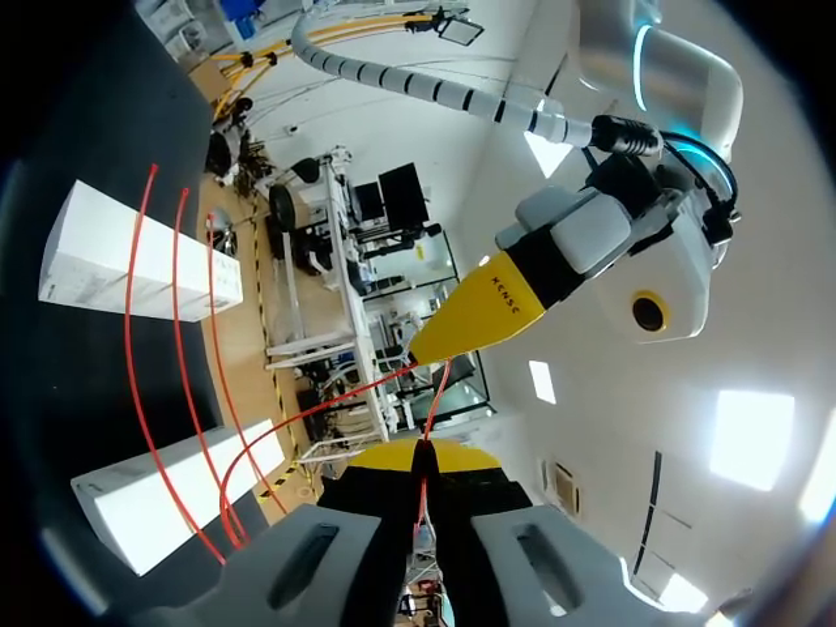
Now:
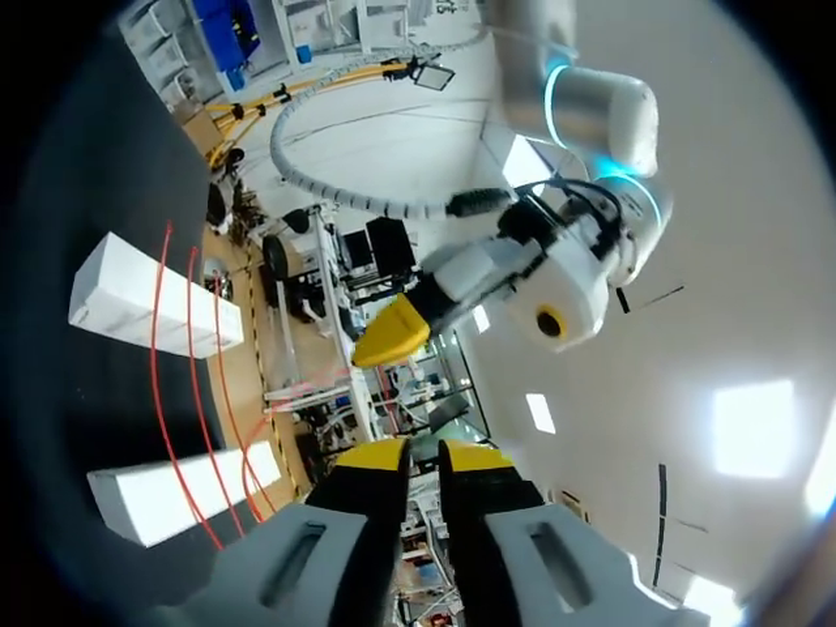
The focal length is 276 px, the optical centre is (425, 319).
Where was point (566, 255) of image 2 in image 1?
[686, 234]
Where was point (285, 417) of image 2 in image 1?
[287, 373]
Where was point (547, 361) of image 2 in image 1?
[557, 330]
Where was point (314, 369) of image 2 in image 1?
[318, 323]
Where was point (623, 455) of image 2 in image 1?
[621, 435]
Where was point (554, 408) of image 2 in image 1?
[556, 378]
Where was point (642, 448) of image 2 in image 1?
[640, 432]
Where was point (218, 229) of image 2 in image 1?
[223, 180]
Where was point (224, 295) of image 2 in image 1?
[226, 248]
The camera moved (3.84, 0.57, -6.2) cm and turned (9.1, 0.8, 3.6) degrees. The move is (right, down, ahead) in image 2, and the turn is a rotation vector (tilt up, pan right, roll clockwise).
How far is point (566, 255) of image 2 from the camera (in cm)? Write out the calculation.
Same point in image 1: (686, 234)
Lens distortion: too large to triangulate
Depth ~ 15.1 cm
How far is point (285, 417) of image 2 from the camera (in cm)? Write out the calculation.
Same point in image 1: (287, 373)
Lens distortion: too large to triangulate
Depth ~ 196.5 cm
